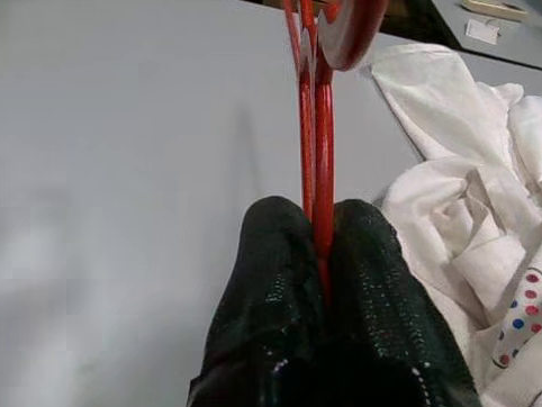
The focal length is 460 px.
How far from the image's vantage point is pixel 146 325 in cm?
23.9

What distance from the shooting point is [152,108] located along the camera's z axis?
0.39 m

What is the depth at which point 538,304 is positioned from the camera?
220 millimetres

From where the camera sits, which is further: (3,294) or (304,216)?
(3,294)

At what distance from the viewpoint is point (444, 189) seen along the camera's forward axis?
326mm

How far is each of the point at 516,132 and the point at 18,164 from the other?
421 mm

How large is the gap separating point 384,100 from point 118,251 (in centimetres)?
32.4

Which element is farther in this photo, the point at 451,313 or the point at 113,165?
the point at 113,165

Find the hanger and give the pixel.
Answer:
(309, 88)

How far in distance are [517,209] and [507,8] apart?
2.236 feet

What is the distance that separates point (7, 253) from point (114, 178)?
8.3 cm

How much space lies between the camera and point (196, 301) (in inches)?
10.03

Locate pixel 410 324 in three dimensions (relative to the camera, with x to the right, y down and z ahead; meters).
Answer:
(0.019, 0.016, 0.061)

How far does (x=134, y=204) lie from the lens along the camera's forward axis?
300 mm

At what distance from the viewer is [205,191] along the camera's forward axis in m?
0.32

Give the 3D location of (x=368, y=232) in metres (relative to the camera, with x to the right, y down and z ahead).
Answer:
(0.017, 0.005, 0.077)

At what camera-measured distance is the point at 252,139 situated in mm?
378

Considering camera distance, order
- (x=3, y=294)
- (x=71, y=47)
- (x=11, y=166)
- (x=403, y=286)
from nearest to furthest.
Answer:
(x=403, y=286)
(x=3, y=294)
(x=11, y=166)
(x=71, y=47)
